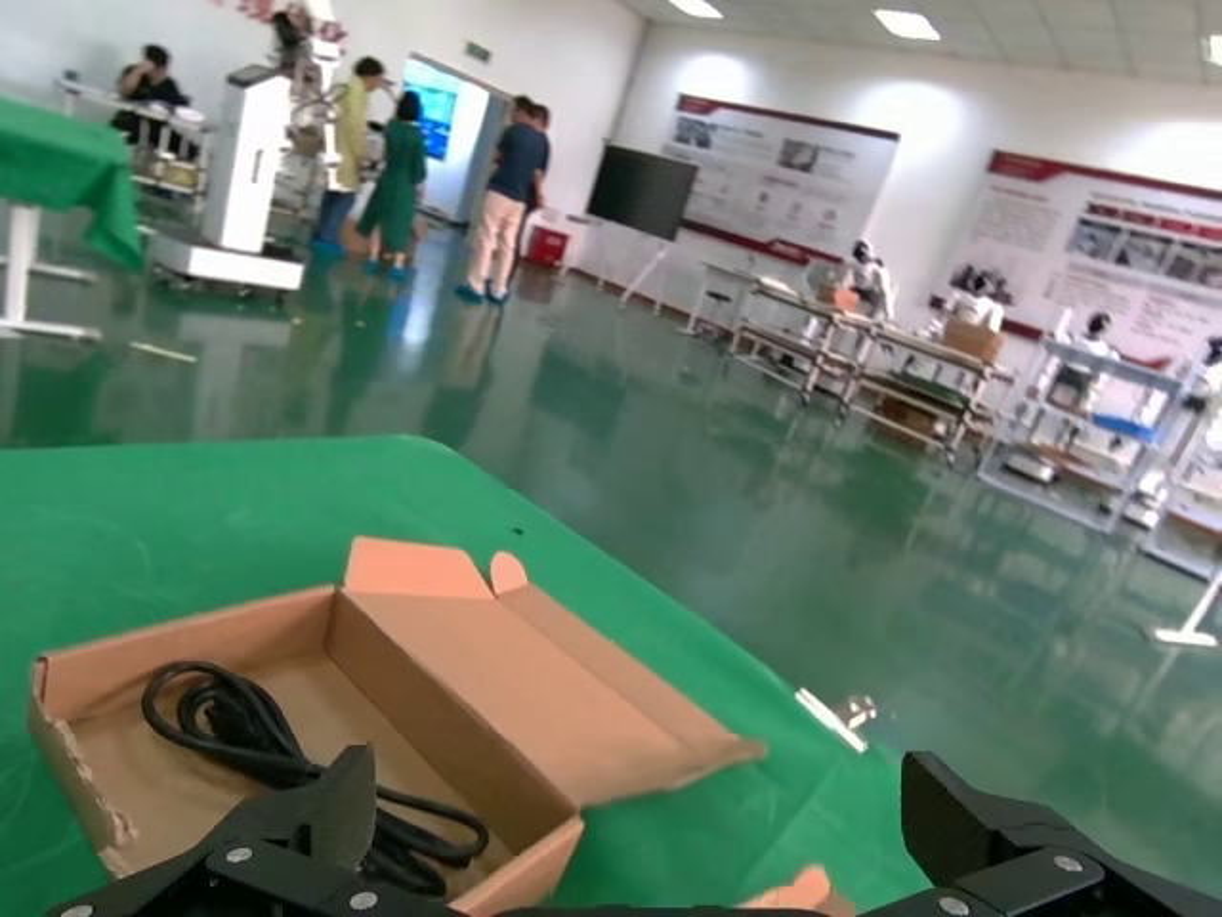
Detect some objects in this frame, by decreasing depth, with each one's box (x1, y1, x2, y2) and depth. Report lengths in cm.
- red box: [525, 227, 569, 269]; 691.7 cm
- black display screen: [588, 145, 697, 241]; 631.5 cm
- white wall poster: [664, 96, 899, 264]; 592.7 cm
- metal workbench: [729, 283, 874, 401]; 522.6 cm
- white humanoid robot: [842, 241, 895, 321]; 510.4 cm
- brown cardboard box: [817, 283, 859, 313]; 508.3 cm
- brown cardboard box: [878, 397, 941, 447]; 495.3 cm
- white humanoid robot: [947, 273, 1004, 332]; 456.1 cm
- metal workbench: [827, 323, 1016, 464]; 455.9 cm
- white wall poster: [934, 153, 1222, 367]; 452.4 cm
- brown cardboard box: [943, 317, 1004, 363]; 448.6 cm
- metal workbench: [980, 336, 1188, 533]; 445.7 cm
- white humanoid robot: [151, 0, 344, 292]; 367.8 cm
- green covered table: [0, 97, 143, 336]; 254.1 cm
- green covered table: [0, 437, 924, 917]; 56.1 cm
- open cardboard box: [31, 539, 764, 915]; 48.0 cm
- black coiled cable: [141, 661, 489, 898]; 43.3 cm

